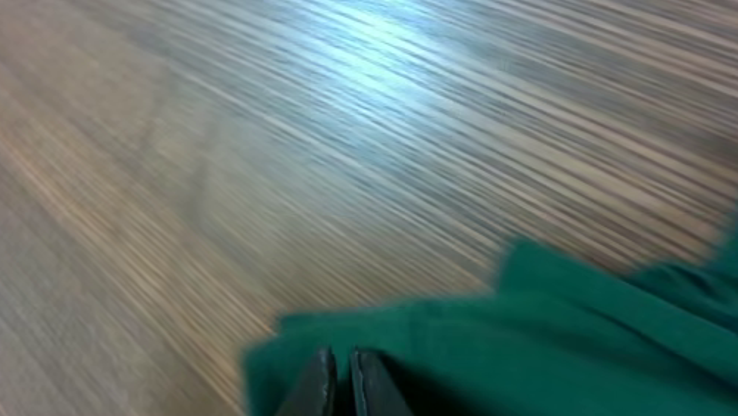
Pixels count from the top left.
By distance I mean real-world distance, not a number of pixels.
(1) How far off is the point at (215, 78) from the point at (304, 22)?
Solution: 44 millimetres
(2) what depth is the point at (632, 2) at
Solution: 114 millimetres
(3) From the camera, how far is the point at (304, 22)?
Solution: 158 millimetres
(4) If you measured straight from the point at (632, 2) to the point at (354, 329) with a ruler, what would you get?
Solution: 118 millimetres
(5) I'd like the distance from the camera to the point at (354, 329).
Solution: 154 millimetres
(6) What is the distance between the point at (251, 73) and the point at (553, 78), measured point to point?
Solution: 103 millimetres
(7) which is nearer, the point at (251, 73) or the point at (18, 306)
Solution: the point at (251, 73)
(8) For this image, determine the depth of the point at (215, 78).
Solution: 179 millimetres
